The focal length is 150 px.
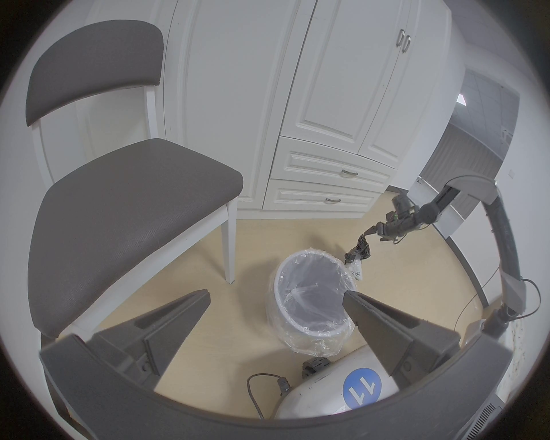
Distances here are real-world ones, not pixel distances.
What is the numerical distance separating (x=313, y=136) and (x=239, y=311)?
2.303ft

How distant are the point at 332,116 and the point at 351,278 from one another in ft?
1.867

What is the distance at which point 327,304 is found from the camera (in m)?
0.381

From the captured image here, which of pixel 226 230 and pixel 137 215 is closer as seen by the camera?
pixel 137 215

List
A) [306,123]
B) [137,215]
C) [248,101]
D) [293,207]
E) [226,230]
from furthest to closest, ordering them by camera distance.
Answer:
[293,207] → [306,123] → [248,101] → [226,230] → [137,215]

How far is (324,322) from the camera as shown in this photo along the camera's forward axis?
0.957 feet

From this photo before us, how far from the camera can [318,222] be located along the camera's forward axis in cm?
90.5

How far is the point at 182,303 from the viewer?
0.067m

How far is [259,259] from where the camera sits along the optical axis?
25.05 inches

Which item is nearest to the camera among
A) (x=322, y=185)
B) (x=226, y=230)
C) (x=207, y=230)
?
(x=207, y=230)

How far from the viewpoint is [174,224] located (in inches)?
6.08

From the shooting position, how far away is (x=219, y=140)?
0.461 meters

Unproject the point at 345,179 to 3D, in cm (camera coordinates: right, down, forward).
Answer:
(36.4, -21.4, 71.0)

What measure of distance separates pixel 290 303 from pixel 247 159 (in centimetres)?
53.5

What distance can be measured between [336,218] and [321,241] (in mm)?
271

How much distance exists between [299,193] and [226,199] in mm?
554

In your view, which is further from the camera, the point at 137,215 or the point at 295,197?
the point at 295,197

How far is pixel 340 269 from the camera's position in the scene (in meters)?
0.395

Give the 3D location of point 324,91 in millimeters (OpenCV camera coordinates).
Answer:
(175, -452, 400)

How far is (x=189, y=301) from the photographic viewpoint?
71 mm

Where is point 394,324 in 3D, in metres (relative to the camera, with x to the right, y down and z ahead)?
(0.049, 0.043, 0.042)

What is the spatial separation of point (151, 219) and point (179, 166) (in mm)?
136

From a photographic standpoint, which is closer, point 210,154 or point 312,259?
point 312,259
